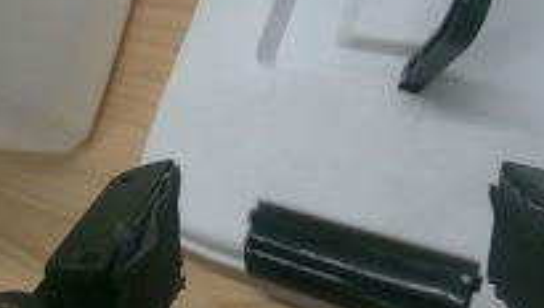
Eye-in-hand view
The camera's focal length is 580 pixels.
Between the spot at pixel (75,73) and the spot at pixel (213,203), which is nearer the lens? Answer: the spot at pixel (213,203)
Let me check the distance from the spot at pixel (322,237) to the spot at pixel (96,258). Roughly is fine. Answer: 11 centimeters
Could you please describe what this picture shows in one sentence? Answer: A gripper's two dark jaws are positioned over a pale plastic surface with black parts on it, resting on a wooden surface beside another pale object.
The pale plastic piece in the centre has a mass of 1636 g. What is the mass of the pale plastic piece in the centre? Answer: 1636 g
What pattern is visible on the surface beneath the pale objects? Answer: It has a light brown wood grain pattern.
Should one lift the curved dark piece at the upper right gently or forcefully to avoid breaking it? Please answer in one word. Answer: Gently
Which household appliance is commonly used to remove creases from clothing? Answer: An iron
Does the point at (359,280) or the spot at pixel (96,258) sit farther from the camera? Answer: the point at (359,280)
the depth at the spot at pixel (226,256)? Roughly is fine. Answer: 19 centimeters
